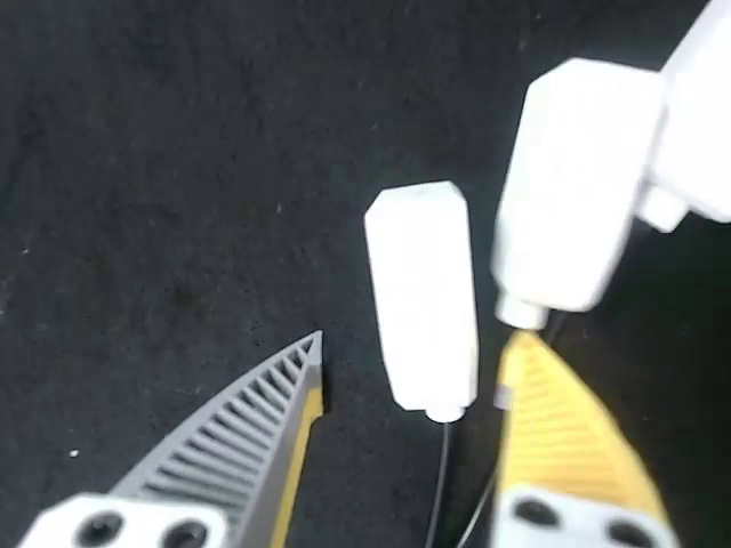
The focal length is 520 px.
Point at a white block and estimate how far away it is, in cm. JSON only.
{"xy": [417, 225], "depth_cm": 10.7}
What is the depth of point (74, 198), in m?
0.149
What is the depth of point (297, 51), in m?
0.133
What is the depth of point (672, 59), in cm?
11.1
